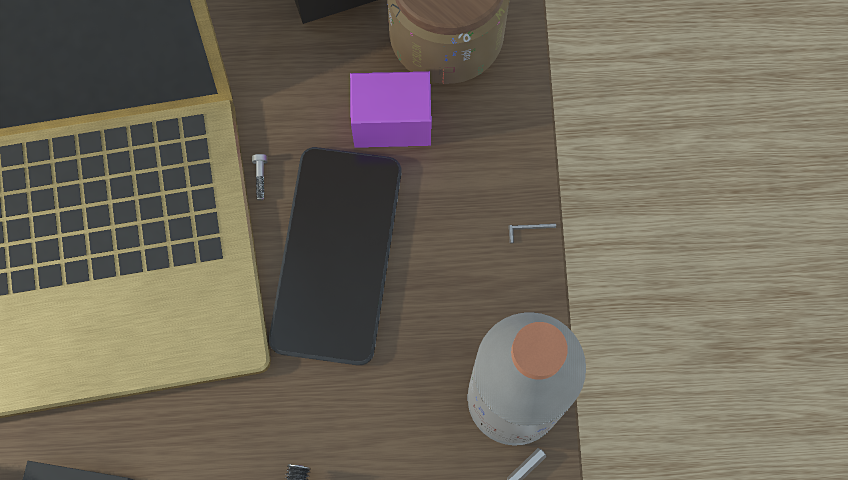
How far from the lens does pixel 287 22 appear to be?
932 mm

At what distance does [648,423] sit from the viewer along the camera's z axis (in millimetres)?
1767

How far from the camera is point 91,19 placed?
31.99 inches

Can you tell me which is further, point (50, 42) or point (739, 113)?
point (739, 113)

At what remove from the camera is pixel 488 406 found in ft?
2.423

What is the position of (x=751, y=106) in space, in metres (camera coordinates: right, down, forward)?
(0.506, -0.206, 1.896)

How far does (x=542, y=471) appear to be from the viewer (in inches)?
33.22

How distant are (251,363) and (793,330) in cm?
116.1

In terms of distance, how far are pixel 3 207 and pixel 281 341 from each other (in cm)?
22.4

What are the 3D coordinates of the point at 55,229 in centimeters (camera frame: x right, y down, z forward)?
(-26.3, -0.7, 87.5)

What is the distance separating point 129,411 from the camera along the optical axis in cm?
85.4

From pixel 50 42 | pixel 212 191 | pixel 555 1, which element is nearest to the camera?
pixel 50 42

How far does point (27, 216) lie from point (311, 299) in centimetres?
21.3

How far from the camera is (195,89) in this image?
34.91 inches

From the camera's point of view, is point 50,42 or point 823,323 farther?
point 823,323

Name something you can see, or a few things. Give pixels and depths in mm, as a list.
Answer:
- bottle (525, 377): 689 mm
- bolt (260, 174): 891 mm

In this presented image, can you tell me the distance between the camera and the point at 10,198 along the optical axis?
2.891 feet

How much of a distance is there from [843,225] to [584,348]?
17.27 inches
